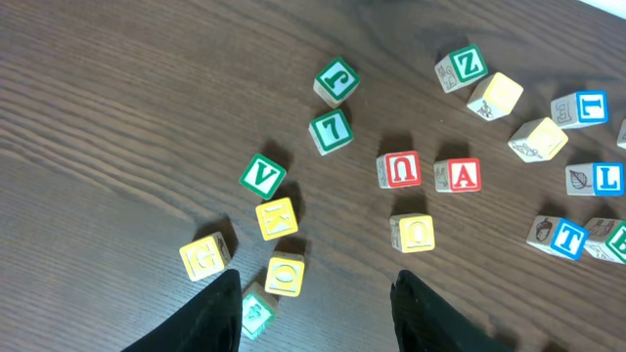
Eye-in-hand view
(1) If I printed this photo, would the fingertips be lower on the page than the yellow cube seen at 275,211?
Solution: Yes.
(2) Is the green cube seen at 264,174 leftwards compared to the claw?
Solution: Yes.
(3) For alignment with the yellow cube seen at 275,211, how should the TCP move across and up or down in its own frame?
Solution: 3.3 cm to the left / 7.3 cm down.
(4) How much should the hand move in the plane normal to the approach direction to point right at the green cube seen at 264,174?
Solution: 4.3 cm to the left / 4.6 cm down.
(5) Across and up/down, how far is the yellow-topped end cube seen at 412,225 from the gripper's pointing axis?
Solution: 8.5 cm to the right / 8.8 cm down.
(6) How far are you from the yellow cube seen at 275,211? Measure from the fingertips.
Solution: Approx. 17.8 cm.
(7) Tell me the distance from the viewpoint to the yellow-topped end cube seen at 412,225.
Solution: Approx. 27.8 cm.
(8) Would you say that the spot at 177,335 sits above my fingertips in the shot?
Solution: No.
